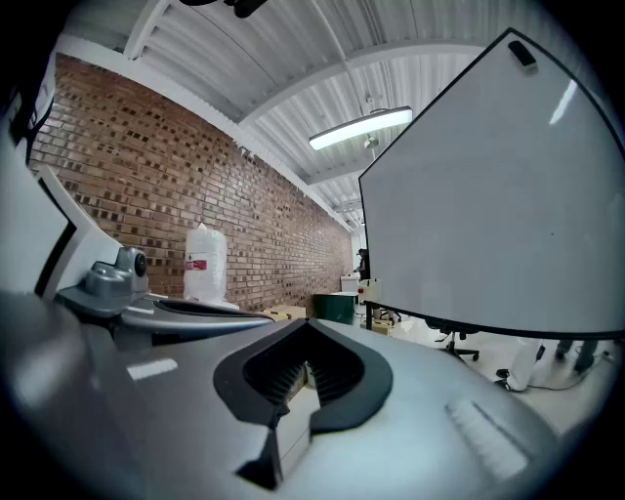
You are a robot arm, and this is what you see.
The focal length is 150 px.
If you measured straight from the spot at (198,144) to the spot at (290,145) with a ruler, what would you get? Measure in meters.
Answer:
1.425
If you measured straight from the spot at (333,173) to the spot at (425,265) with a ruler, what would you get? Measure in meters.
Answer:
2.572
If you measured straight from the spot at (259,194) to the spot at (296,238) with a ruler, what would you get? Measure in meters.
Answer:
0.871
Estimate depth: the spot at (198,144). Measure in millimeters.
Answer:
953
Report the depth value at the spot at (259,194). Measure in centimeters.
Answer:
163.2
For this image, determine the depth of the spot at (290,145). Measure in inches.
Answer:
79.5
